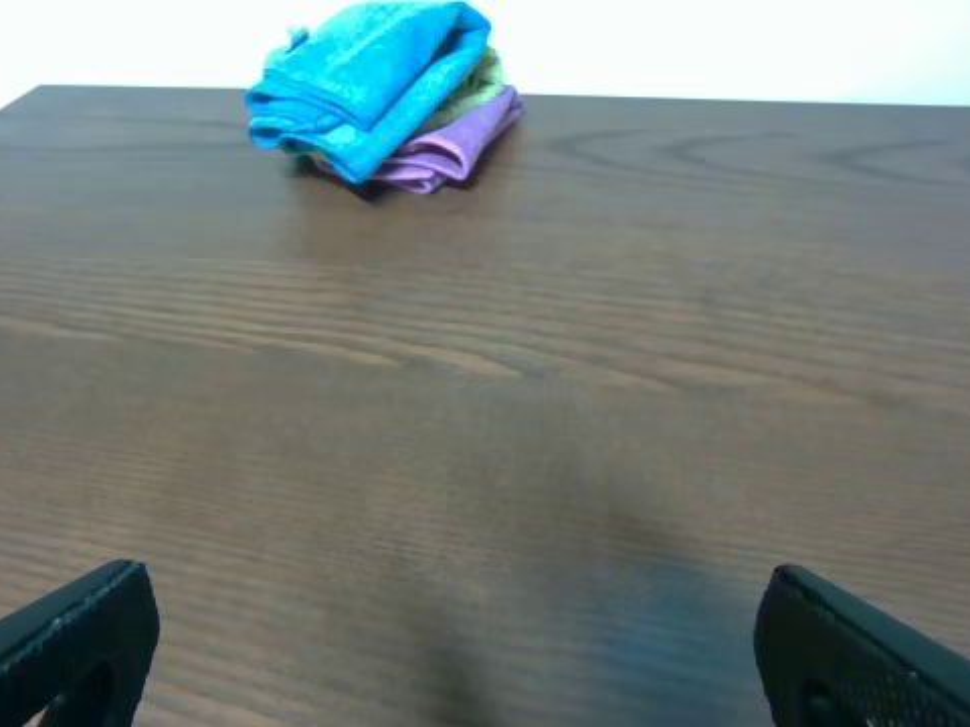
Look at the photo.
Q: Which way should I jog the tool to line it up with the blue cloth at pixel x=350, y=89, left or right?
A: left
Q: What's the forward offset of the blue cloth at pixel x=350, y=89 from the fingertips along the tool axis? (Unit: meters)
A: about 0.369 m
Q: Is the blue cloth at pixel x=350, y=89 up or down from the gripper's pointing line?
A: up
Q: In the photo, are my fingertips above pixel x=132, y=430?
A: no
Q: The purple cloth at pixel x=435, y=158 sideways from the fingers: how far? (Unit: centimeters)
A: left 1.1 cm
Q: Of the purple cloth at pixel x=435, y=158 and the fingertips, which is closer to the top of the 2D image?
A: the purple cloth at pixel x=435, y=158
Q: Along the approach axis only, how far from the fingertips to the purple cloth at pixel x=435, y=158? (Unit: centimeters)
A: about 39.0 cm
